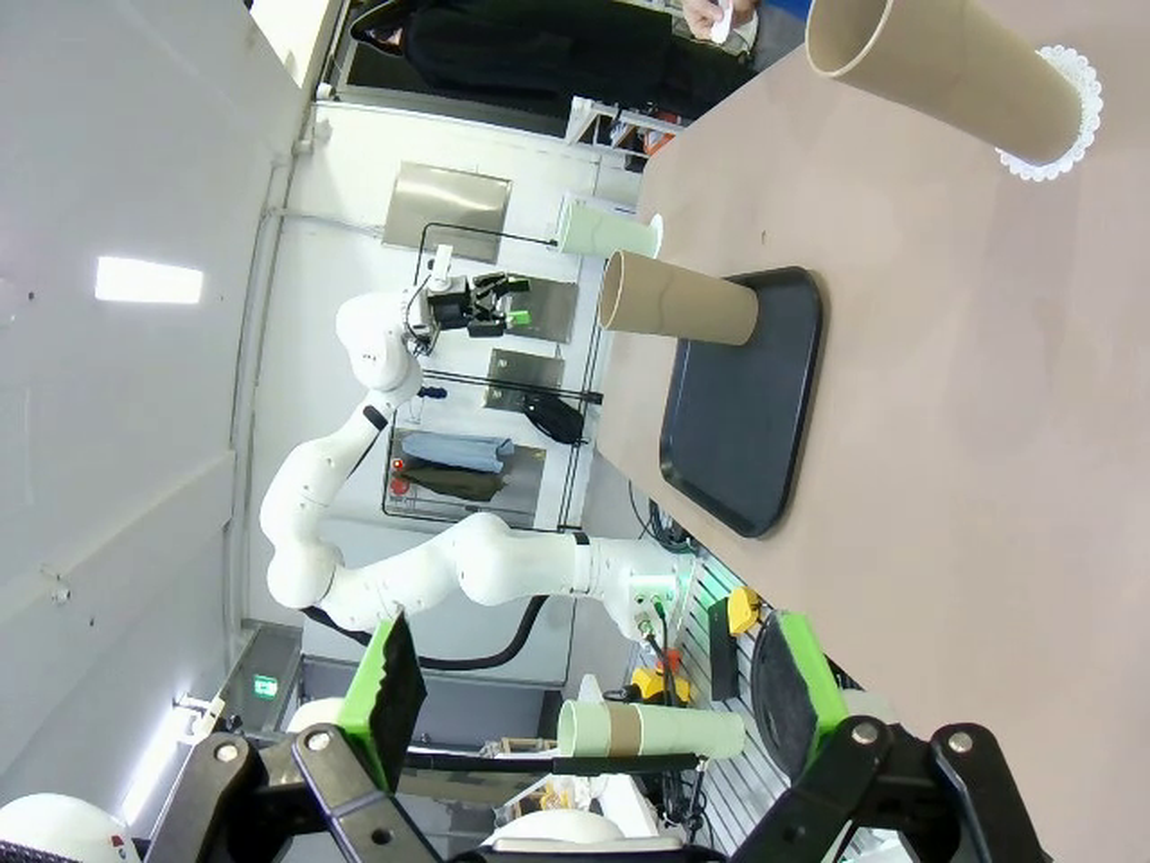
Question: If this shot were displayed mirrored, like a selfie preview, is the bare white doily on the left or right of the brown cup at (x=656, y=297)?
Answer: left

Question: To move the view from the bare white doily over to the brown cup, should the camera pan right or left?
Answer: left

